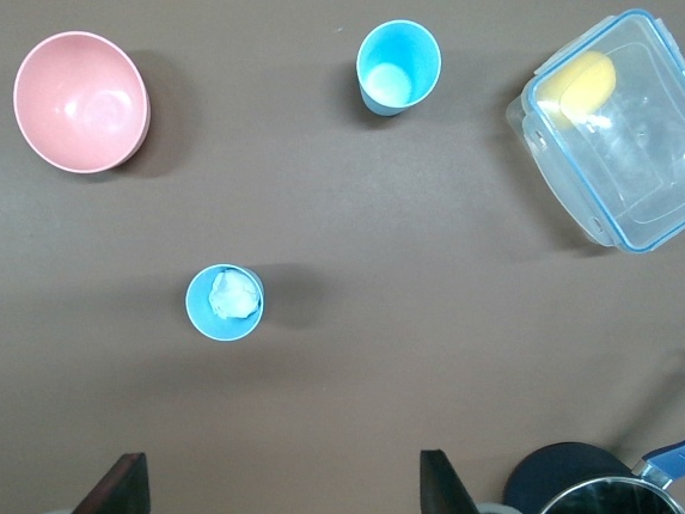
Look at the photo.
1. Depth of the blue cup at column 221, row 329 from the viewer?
Maybe 19.6 in.
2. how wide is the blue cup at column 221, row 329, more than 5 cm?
Yes.
